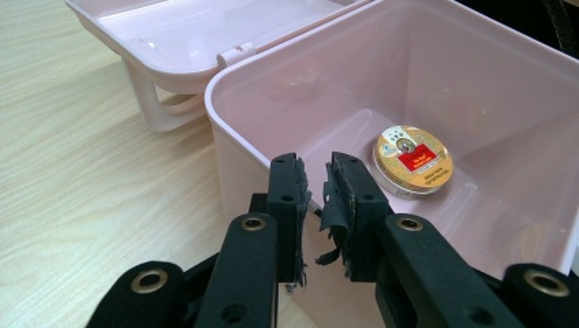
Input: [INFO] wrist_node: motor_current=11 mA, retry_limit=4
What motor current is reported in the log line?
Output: The reported motor current is 11 mA.
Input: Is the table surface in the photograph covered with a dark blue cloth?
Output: No
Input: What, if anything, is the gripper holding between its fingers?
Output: Nothing
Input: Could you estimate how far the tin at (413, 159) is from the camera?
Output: 26 centimeters.
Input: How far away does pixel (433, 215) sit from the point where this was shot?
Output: 26 centimeters.
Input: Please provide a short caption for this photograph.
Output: Robot gripper above a pink container
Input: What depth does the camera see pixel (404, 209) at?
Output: 26 centimeters.
